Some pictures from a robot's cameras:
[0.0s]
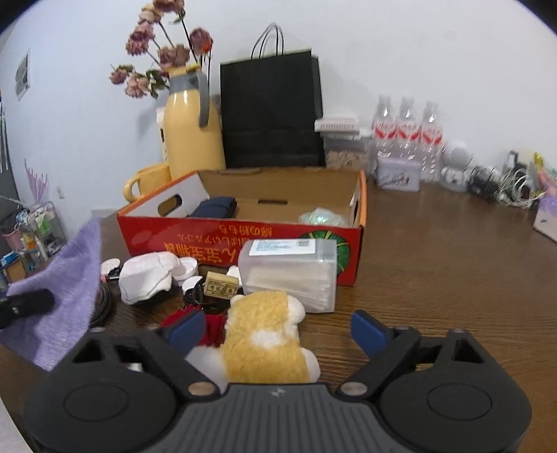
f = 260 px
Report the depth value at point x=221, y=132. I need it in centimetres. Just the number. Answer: 56.8
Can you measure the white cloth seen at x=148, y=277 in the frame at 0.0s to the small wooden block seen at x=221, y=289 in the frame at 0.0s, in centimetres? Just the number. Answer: 9.5
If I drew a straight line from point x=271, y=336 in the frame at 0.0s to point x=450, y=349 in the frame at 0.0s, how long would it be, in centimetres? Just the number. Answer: 10.3
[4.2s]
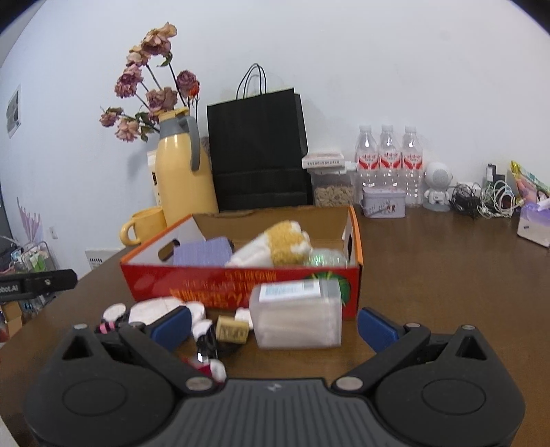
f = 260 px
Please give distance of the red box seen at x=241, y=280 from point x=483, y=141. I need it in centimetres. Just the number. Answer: 78.1
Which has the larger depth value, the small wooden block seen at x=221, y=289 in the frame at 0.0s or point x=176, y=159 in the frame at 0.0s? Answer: point x=176, y=159 in the frame at 0.0s
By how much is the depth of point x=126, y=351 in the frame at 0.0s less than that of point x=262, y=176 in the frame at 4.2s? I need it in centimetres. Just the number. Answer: 56.3
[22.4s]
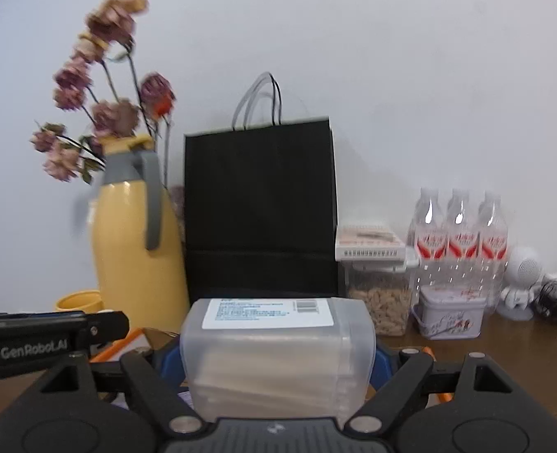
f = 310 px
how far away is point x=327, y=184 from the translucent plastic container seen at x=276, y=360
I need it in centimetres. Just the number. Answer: 36.4
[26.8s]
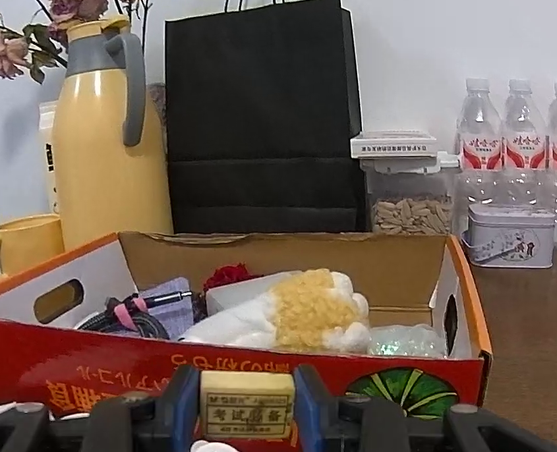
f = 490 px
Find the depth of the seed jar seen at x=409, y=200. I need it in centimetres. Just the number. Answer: 56.0
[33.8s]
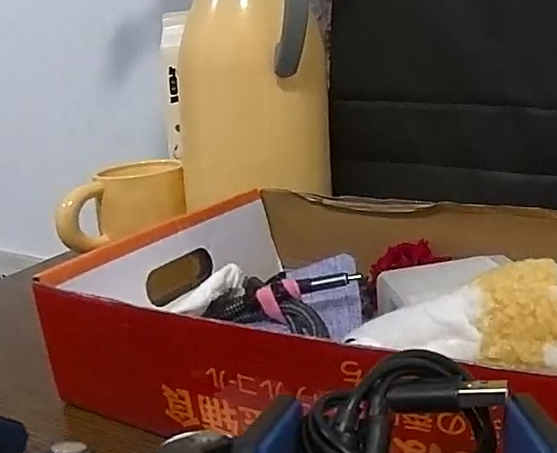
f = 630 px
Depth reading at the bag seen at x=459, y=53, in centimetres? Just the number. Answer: 56.8
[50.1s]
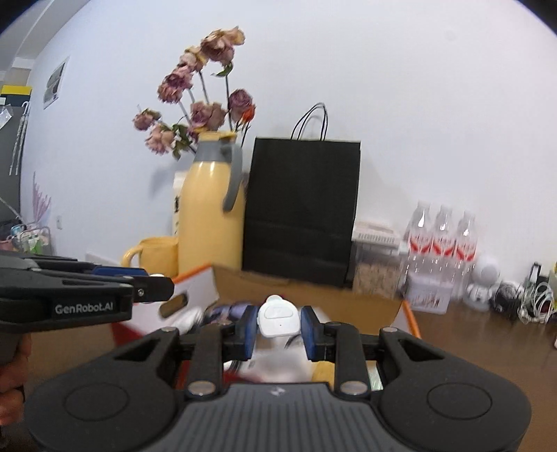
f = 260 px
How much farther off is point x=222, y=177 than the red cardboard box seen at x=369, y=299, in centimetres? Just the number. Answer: 10.4
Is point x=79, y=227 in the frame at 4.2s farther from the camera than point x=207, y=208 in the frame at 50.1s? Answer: Yes.
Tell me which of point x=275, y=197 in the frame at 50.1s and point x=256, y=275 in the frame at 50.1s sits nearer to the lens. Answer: point x=256, y=275 in the frame at 50.1s
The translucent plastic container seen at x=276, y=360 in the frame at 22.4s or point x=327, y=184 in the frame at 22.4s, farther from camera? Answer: point x=327, y=184 in the frame at 22.4s
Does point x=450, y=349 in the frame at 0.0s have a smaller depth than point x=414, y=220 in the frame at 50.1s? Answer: Yes.
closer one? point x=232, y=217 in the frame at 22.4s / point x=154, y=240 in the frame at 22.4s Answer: point x=154, y=240 in the frame at 22.4s
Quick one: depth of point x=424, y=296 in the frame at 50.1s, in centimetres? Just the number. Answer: 47.4
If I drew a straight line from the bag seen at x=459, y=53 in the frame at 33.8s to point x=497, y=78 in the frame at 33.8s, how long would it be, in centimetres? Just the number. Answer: 4.5
